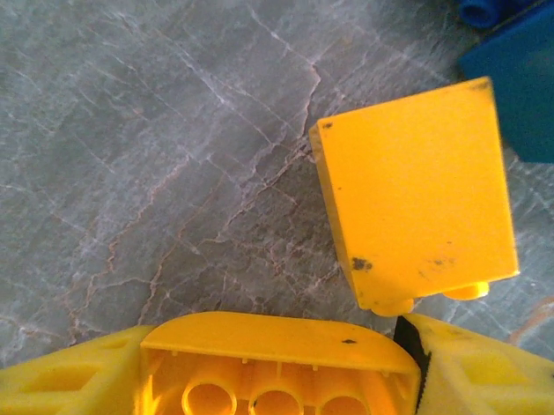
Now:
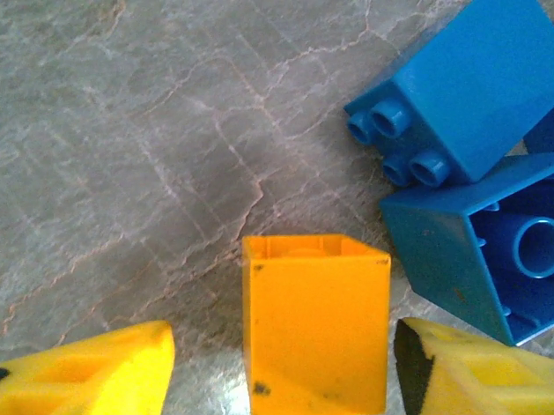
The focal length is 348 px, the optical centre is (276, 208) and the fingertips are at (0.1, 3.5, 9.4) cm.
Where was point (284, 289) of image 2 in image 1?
[362, 145]
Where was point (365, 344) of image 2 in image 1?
[476, 192]
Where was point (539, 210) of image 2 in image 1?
out of view
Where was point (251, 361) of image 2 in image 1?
[343, 236]
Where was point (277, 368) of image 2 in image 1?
[375, 237]
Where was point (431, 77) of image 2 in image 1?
out of view
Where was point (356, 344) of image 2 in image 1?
[465, 195]
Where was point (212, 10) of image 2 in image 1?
out of view
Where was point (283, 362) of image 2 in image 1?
[379, 229]
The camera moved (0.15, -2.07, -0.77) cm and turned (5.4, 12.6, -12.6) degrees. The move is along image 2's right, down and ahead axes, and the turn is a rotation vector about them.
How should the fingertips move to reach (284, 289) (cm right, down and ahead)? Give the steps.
Same point in image 1: (362, 145)
Lens distortion: small
Without the rotation = (362, 145) rotated by (-5.4, -12.6, 12.6) degrees = (291, 191)
Disparity in y = 191 - 289 = -98 px
Pixels from centre = 191 - 208 = -17 px
Depth = (focal length * move down - pixels from centre * move ahead) / disparity = (348 * (-2.07) - (-17) * (-0.77)) / (-98) = (-720.36 - 13.09) / (-98) = -733.45 / (-98) = 7.5 cm
Right of the camera = (x - centre x) * depth / focal length = (284 - 276) * 7.5 / 348 = 0.2 cm
Down from the camera = (y - centre y) * depth / focal length = (289 - 208) * 7.5 / 348 = 1.7 cm
Offset = (right, down, depth) - fingertips = (0.2, 1.7, 7.5) - (0.1, 3.5, 9.4) = (0.1, -1.8, -1.9) cm
Between the fingers? no
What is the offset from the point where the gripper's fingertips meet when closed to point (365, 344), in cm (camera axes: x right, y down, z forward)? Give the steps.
Same point in image 1: (476, 192)
Lens distortion: small
Without the rotation = (476, 192) rotated by (-5.4, -12.6, 12.6) degrees = (381, 257)
Disparity in y = 257 - 344 = -87 px
Pixels from centre = 257 - 208 = 49 px
Depth = (focal length * move down - pixels from centre * move ahead) / disparity = (348 * (-2.07) - 49 * (-0.77)) / (-87) = (-720.36 - (-37.73)) / (-87) = -682.63 / (-87) = 7.8 cm
Right of the camera = (x - centre x) * depth / focal length = (365 - 276) * 7.8 / 348 = 2.0 cm
Down from the camera = (y - centre y) * depth / focal length = (344 - 208) * 7.8 / 348 = 3.0 cm
Offset = (right, down, depth) - fingertips = (2.0, 3.0, 7.8) - (0.1, 3.5, 9.4) = (1.9, -0.5, -1.6) cm
Between the fingers? yes
